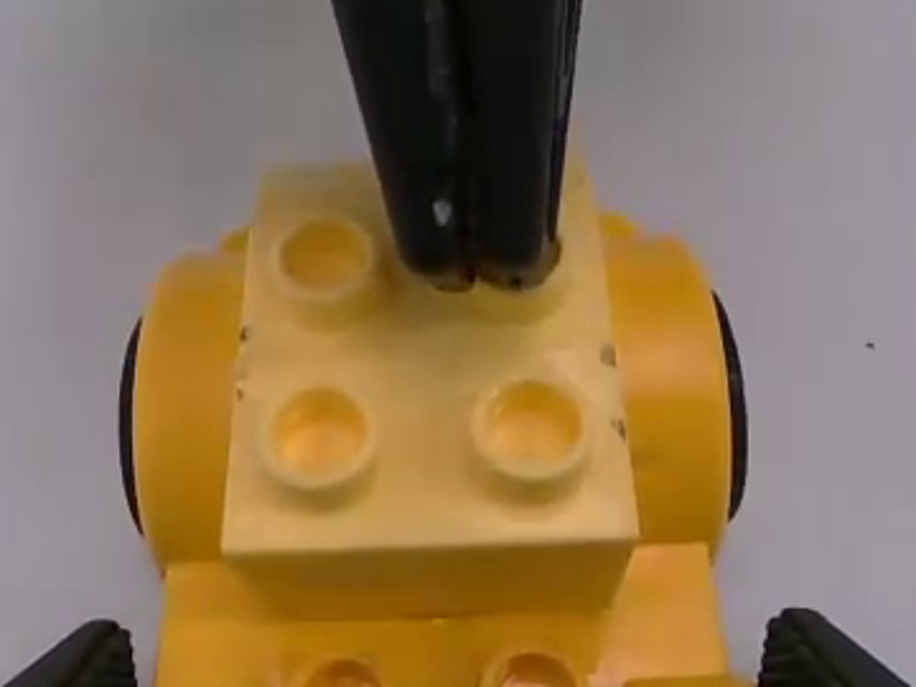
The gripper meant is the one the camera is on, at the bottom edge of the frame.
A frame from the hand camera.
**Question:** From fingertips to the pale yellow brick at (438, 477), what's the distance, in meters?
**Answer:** 0.029 meters

